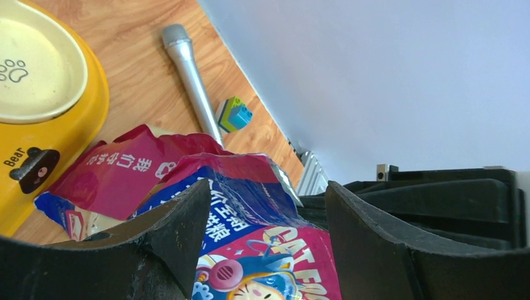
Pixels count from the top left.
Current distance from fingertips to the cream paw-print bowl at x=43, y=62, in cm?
Roughly 32.7 cm.
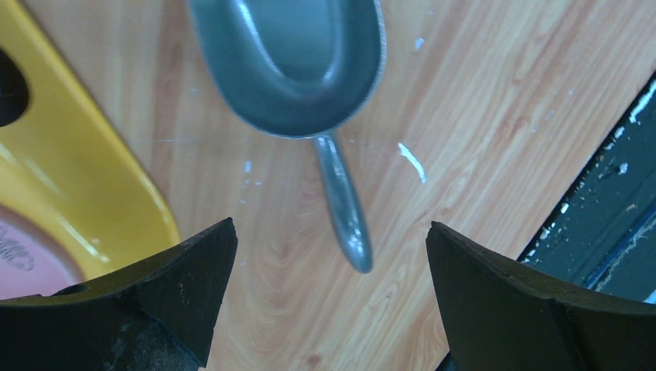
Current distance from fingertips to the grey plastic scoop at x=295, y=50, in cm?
Roughly 10.0 cm.
